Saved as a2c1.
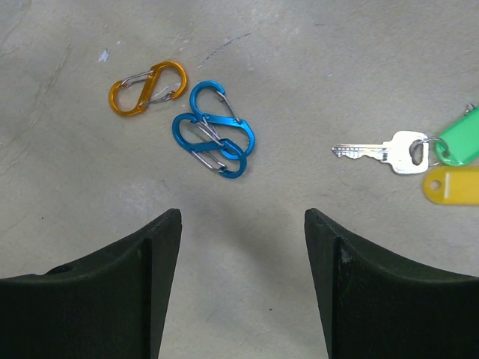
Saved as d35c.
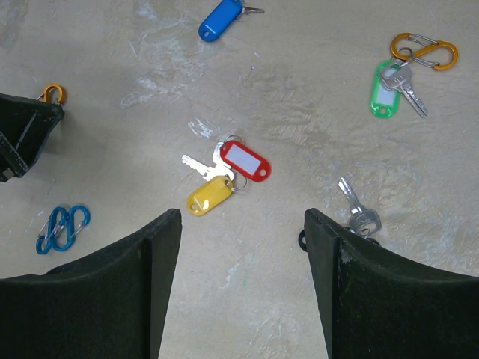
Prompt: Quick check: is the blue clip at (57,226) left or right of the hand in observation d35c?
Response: left

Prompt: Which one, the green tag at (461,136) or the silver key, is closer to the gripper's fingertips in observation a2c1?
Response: the silver key

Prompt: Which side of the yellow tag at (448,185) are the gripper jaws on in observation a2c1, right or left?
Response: left

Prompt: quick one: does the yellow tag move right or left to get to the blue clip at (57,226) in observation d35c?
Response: left

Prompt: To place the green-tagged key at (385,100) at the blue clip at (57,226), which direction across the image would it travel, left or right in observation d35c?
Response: left

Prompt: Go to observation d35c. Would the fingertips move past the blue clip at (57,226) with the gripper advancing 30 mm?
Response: no

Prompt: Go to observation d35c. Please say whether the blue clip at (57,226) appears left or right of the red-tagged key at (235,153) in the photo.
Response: left

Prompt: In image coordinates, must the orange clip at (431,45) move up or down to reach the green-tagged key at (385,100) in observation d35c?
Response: down

